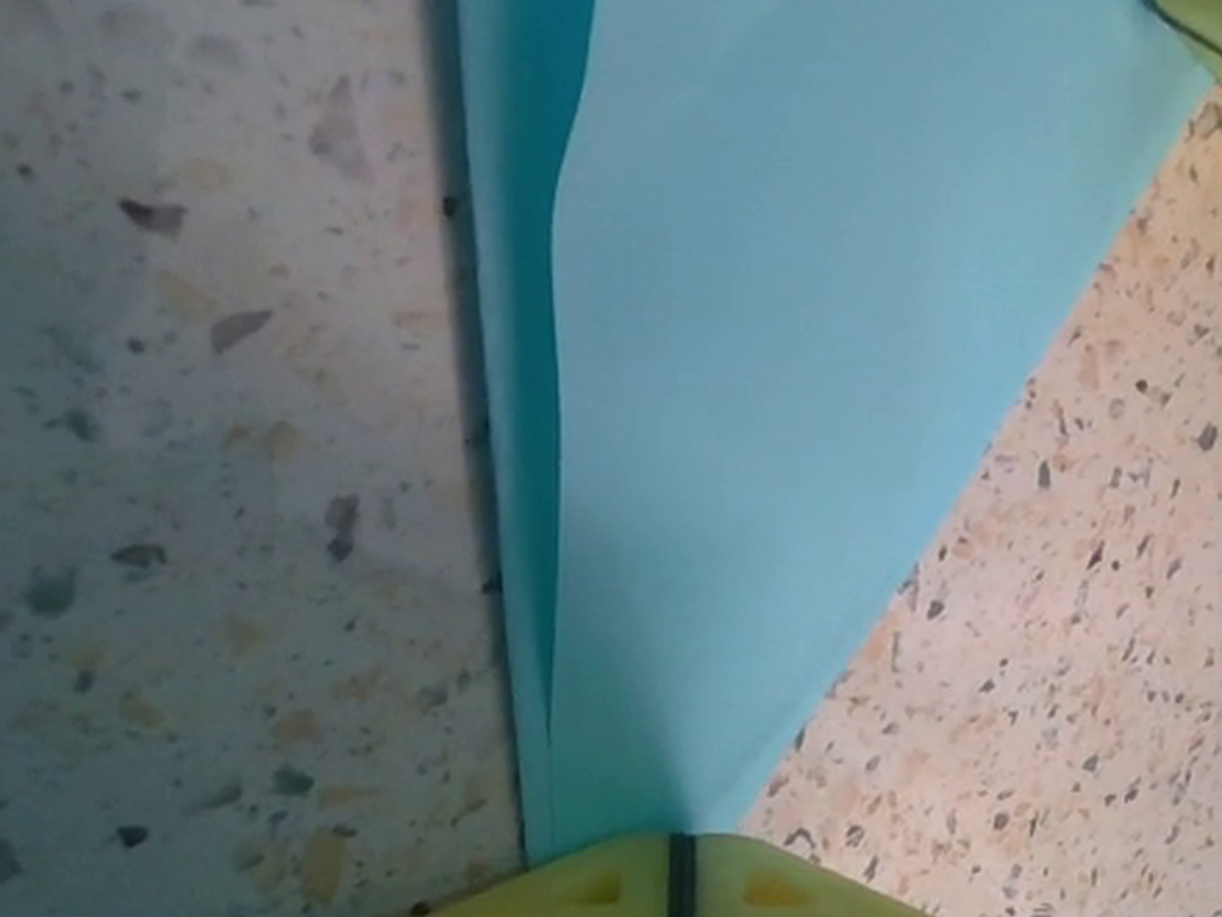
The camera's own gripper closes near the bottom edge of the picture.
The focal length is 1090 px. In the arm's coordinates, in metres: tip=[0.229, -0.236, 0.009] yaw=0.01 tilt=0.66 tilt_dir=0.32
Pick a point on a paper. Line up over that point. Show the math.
Paper: at (809, 329)
Going straight down, the gripper lands at: (667, 876)
Offset right in the image: about 0.013 m
Offset up in the image: about 0.047 m
Image right, in the arm's axes = (cos(yaw), sin(yaw)) = (cos(0.01), sin(0.01)) = (1.000, 0.010)
Image up, in the arm's axes = (-sin(yaw), cos(yaw)) = (-0.010, 1.000)
Move = offset right * image right + offset up * image up = 0.013 * (1.000, 0.010) + 0.047 * (-0.010, 1.000) = (0.013, 0.047) m
Target = tip + move = (0.229, -0.236) + (0.013, 0.047) = (0.242, -0.189) m
Distance to move = sqrt(0.013^2 + 0.047^2) = 0.049 m
Lined up before the move (within 0.02 m)? 0.049 >= 0.02, so no
